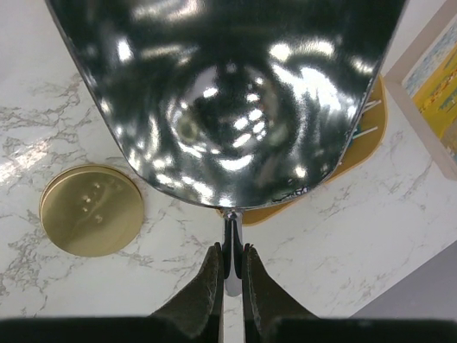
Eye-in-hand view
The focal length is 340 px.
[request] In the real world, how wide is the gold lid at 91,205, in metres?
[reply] approx. 0.082 m
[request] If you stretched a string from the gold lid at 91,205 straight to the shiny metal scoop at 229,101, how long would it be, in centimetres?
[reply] approx. 22.9 cm
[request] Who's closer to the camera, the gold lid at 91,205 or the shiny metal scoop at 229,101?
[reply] the shiny metal scoop
